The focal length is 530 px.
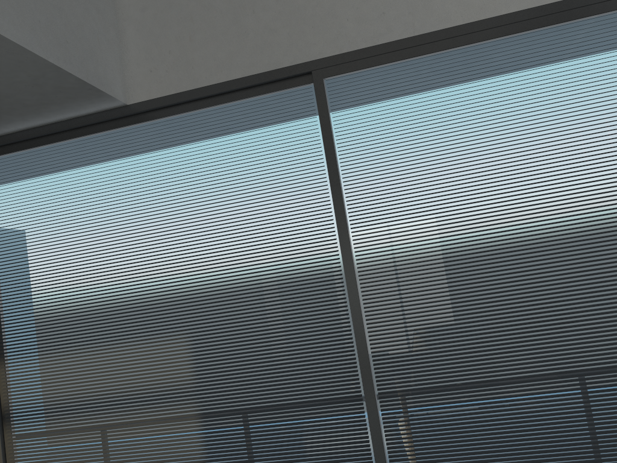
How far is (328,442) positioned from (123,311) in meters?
1.21

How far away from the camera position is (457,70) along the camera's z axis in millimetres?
2431

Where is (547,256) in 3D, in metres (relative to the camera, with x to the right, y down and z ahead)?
(1.03, 0.11, 2.30)

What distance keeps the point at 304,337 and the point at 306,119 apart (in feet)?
3.40

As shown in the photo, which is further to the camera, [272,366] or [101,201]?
[101,201]

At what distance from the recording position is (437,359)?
237 cm

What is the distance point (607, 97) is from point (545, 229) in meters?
0.63

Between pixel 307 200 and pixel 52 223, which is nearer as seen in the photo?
pixel 307 200

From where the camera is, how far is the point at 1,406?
111 inches

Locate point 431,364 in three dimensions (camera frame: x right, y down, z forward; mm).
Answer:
(546, 589, 2368)

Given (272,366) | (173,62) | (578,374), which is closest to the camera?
(578,374)

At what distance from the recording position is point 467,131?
7.88 feet

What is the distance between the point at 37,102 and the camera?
2.56 m

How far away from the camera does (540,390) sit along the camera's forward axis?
89.4 inches

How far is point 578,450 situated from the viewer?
2.22 metres

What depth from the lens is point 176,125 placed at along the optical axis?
273cm

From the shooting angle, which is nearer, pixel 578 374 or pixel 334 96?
pixel 578 374

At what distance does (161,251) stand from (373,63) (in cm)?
139

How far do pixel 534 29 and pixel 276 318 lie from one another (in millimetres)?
1755

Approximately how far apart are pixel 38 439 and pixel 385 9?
2.75 meters

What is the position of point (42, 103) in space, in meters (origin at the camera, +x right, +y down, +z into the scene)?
(-1.29, -0.62, 2.59)

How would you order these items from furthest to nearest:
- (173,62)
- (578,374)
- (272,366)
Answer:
(173,62), (272,366), (578,374)

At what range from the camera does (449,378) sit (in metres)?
2.35
